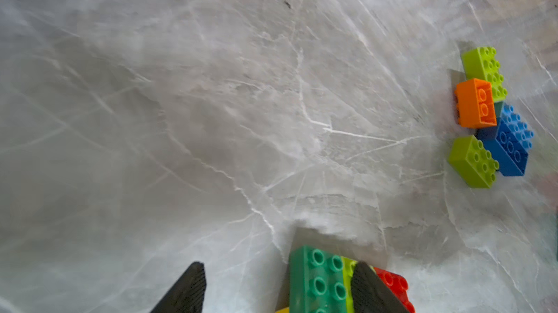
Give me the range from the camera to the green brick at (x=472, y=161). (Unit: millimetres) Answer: ~244 mm.
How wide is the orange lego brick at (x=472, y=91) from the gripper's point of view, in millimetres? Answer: ~41 mm.
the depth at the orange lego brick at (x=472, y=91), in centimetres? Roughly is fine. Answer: ~26 cm.
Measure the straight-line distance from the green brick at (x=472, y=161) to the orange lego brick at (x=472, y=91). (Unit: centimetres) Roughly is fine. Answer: ~8 cm.
